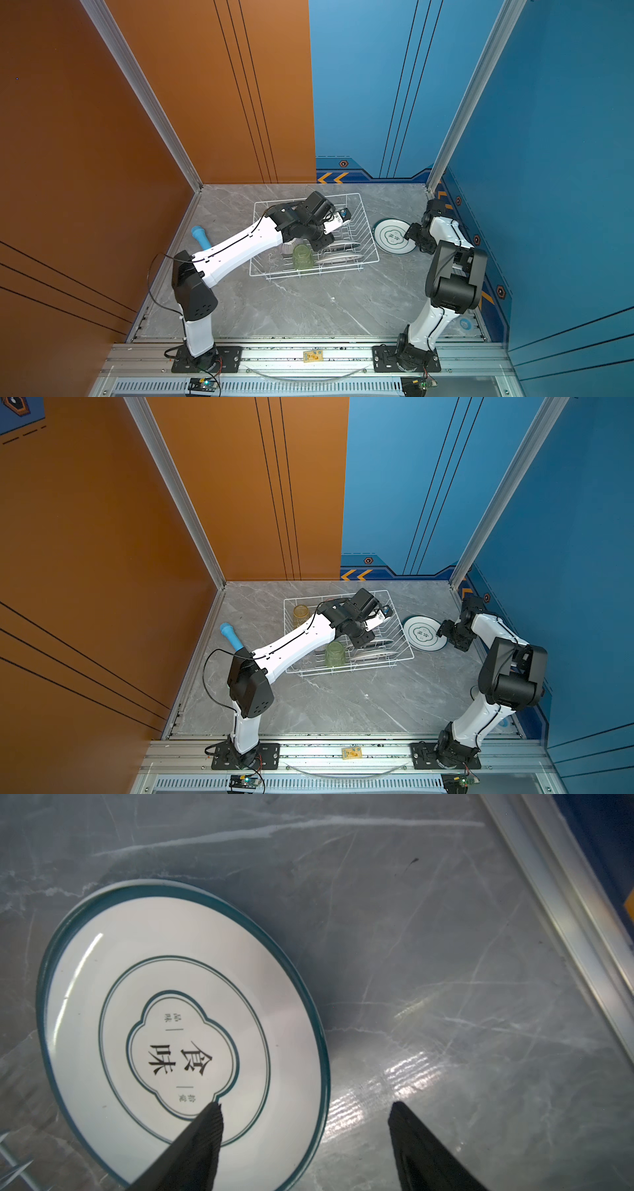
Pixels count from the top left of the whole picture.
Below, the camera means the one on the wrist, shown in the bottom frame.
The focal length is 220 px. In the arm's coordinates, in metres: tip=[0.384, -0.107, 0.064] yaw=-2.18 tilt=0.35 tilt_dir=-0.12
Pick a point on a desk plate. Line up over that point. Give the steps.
Desk plate: pixel (171, 967)
Going straight down, the gripper lands at: (313, 1086)
Offset right in the picture ≈ -0.083 m
Offset up in the picture ≈ 0.056 m
Picture right, in the arm's axes = (cos(yaw), sin(yaw)) = (cos(-2.18), sin(-2.18)) = (-0.572, -0.820)
Picture up, in the arm's axes = (-sin(yaw), cos(yaw)) = (0.820, -0.572)
Move = offset right * picture right + offset up * picture up = -0.083 * (-0.572, -0.820) + 0.056 * (0.820, -0.572) = (0.093, 0.036) m
Goal = tip + move = (0.384, -0.107) + (0.093, 0.036) = (0.477, -0.071) m
Distance to move = sqrt(0.093^2 + 0.036^2) = 0.100 m
Lined up to begin with (within 0.02 m)? 0.100 >= 0.02, so no
